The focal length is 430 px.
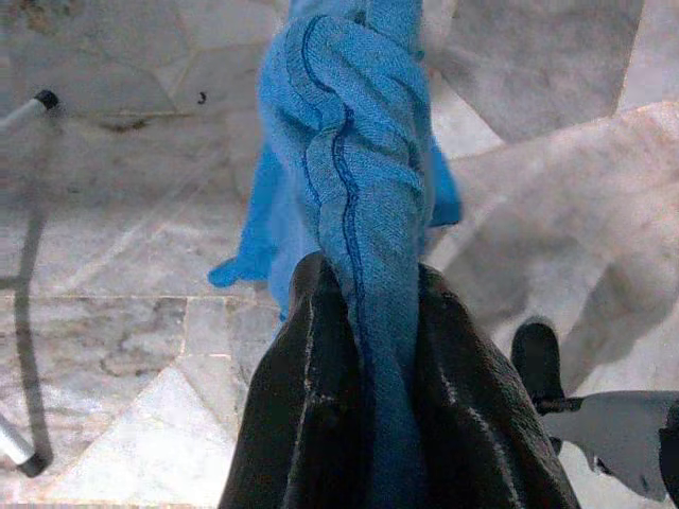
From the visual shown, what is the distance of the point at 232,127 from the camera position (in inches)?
27.87

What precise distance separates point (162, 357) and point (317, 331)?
0.67m

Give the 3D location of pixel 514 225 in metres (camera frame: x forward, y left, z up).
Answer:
(0.682, -0.271, 0.045)

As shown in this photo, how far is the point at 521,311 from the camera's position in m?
0.68

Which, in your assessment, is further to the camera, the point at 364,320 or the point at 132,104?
the point at 132,104

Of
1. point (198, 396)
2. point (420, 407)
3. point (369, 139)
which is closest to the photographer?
point (420, 407)

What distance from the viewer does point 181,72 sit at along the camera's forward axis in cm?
72.4

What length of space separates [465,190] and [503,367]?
667 mm

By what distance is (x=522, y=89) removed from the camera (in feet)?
2.35

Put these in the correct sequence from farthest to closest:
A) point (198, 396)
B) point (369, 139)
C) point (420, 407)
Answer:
point (198, 396) > point (369, 139) > point (420, 407)

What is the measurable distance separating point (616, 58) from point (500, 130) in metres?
0.24

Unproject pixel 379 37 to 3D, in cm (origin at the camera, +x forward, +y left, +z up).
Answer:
(10.1, -0.9, 5.1)

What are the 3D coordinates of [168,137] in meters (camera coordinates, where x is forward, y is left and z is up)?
(0.707, 0.288, 0.191)

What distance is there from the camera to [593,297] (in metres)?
0.68

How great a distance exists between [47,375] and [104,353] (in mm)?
92

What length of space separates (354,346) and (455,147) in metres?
0.69

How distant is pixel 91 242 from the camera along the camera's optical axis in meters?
0.68

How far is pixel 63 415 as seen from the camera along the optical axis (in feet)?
2.11

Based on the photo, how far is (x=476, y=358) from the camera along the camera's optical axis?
61 mm

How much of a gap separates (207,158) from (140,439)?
17.47 inches

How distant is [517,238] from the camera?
26.78 inches

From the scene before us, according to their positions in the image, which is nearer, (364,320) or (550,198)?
(364,320)

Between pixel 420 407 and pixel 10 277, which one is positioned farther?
pixel 10 277
